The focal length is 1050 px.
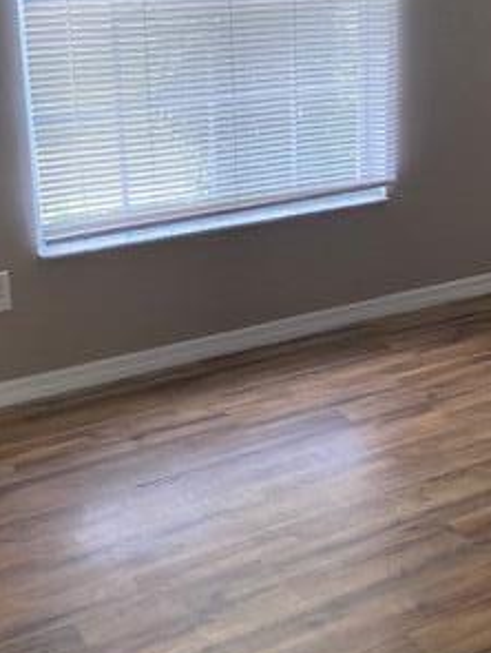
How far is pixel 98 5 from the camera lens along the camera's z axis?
3006 millimetres

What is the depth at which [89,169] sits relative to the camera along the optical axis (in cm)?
316

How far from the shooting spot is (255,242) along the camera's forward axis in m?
3.50

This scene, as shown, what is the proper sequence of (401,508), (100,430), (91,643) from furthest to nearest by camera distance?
(100,430)
(401,508)
(91,643)

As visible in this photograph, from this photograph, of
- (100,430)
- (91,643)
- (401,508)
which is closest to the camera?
(91,643)

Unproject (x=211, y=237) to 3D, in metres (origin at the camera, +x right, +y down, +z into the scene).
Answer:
(-0.11, -0.29, 3.42)

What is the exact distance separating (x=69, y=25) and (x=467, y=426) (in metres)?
1.63

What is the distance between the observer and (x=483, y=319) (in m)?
3.78

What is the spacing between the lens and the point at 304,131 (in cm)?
344

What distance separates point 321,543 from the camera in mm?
2516

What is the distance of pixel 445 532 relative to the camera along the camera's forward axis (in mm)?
2528

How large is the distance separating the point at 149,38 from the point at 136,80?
13cm

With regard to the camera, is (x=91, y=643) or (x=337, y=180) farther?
(x=337, y=180)

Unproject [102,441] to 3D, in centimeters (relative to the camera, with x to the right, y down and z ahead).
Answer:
(-40, 32, 304)

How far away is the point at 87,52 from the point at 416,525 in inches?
63.8

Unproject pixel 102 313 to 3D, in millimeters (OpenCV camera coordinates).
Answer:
(-447, -46, 3347)

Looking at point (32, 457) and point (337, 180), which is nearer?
point (32, 457)

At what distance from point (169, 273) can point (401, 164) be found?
0.93m

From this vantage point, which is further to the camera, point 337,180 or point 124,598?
point 337,180

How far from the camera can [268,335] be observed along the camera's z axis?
11.9 feet

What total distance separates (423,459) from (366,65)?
138cm

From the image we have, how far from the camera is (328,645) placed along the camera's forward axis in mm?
2176

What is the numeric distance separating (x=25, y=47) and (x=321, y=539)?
1584mm
